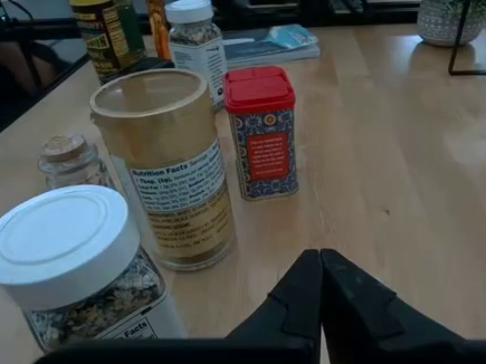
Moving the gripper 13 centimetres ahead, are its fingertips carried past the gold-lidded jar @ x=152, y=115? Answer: yes
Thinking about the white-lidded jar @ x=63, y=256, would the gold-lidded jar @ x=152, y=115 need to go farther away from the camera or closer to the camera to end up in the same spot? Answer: closer
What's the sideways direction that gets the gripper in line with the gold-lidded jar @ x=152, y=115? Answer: left
